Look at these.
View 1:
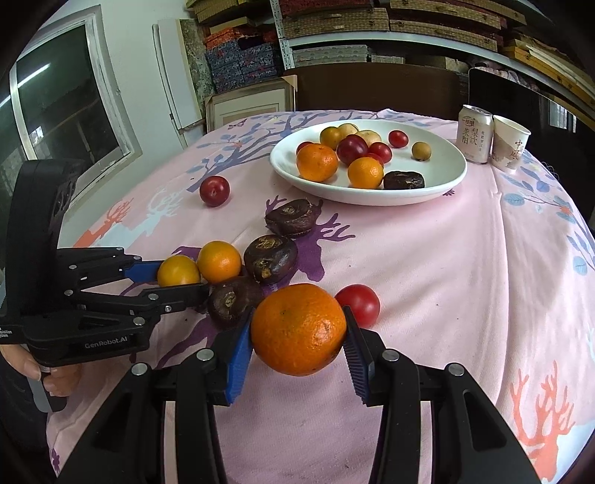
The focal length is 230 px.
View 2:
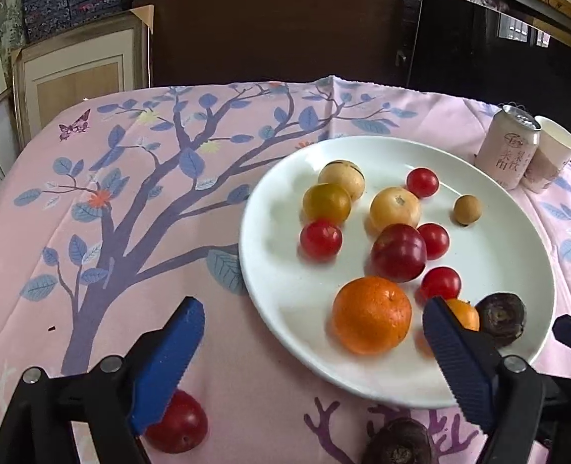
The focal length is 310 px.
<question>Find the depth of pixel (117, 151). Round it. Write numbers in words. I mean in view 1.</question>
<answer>Ninety-one centimetres</answer>
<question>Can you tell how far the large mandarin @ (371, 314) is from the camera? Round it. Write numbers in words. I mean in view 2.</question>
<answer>Sixteen centimetres</answer>
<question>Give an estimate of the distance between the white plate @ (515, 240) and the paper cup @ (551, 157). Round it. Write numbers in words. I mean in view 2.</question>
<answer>Fourteen centimetres</answer>
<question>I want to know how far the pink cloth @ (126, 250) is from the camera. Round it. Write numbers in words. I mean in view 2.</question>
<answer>Twenty-three centimetres</answer>
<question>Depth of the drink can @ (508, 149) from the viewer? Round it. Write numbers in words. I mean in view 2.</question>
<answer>Twenty-seven centimetres</answer>
